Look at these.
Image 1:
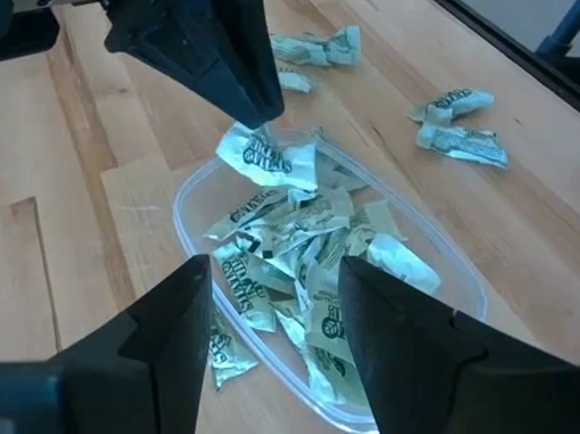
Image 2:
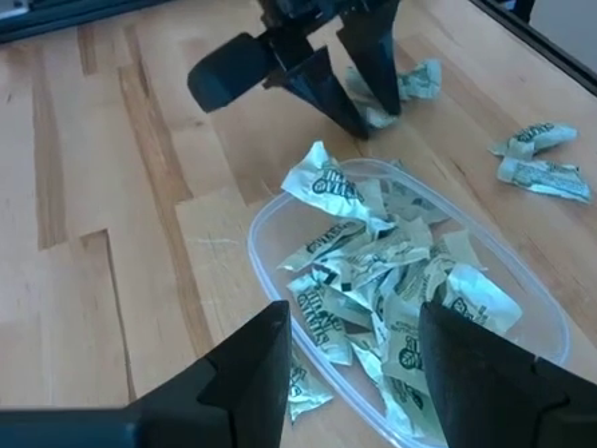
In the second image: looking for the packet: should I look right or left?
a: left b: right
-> b
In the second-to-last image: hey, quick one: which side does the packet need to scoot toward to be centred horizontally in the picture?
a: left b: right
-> a
